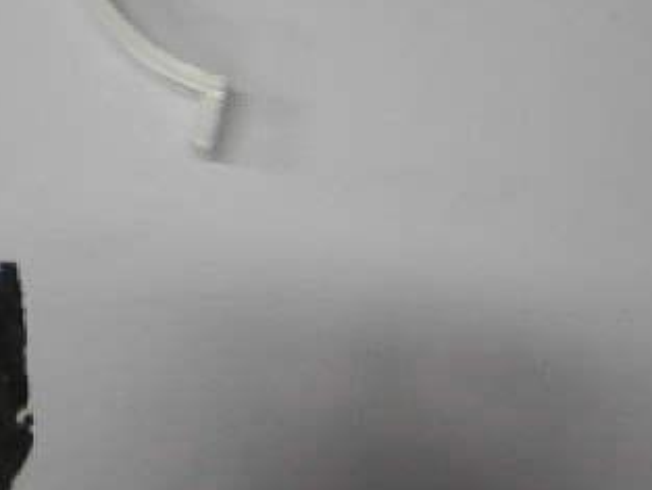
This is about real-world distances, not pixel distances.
**Find the distance between the spot at (x=92, y=9) and the spot at (x=482, y=107).**
11.3 centimetres

**I need the actual distance from the spot at (x=313, y=363) to the spot at (x=582, y=374), not the on-screen one.**
7.4 centimetres

**Measure how far the spot at (x=369, y=3) and the spot at (x=309, y=115) are from each other.**
3.8 centimetres

**From this vantage point, how far off is the spot at (x=313, y=363)?**
28.7 centimetres

**Work out how far the spot at (x=309, y=115) is from the camera's viewpoint.**
29.2 centimetres

**Estimate the camera's range to the spot at (x=92, y=9).**
27.4 centimetres

